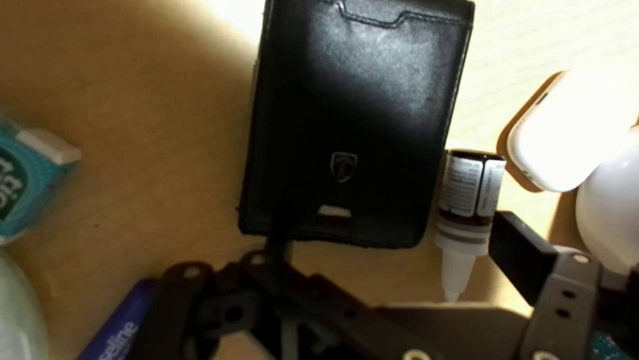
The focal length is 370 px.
proximity winner the white earbud case at (x=564, y=135) vs the black leather wallet at (x=360, y=110): black leather wallet
the blue Vaseline tube at (x=120, y=325) depth (from camera) (millimeters): 153
pixel (x=8, y=176) depth (from camera) (millimeters): 132
depth to the small dropper bottle at (x=469, y=195) (millimeters): 171
nearer to lens (pixel (x=194, y=106) / pixel (x=584, y=170)): pixel (x=194, y=106)
pixel (x=23, y=24) z-depth (millimeters): 144
pixel (x=554, y=316) camera depth (millimeters): 84
